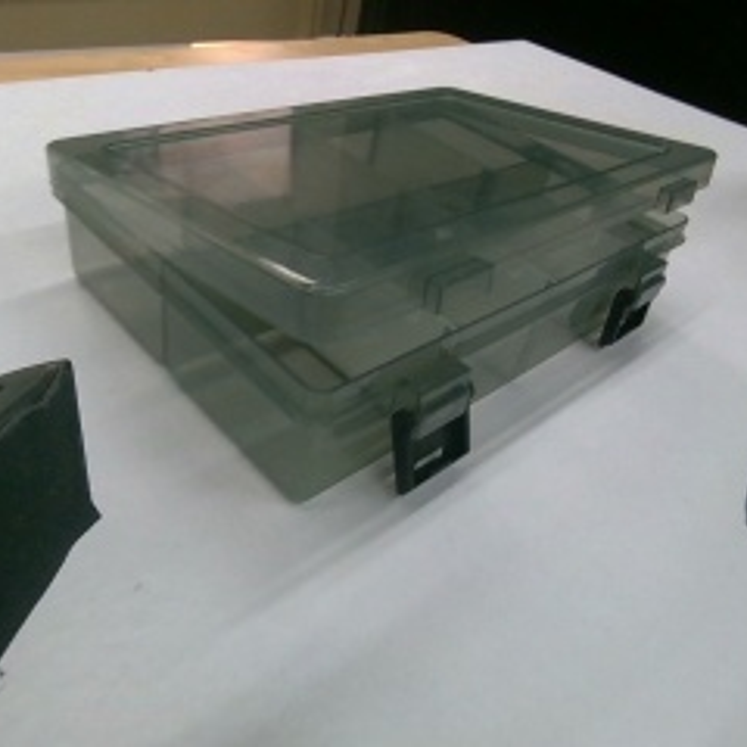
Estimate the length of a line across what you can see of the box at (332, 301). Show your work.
Real size ≈ 19.0 cm
Opposite edges: (129, 329), (663, 256)
Size in pixels = √((663 − 129)² + (329 − 256)²) = 539 px
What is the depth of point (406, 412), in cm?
17.0
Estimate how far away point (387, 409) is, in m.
0.172
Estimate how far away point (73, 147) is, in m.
0.213
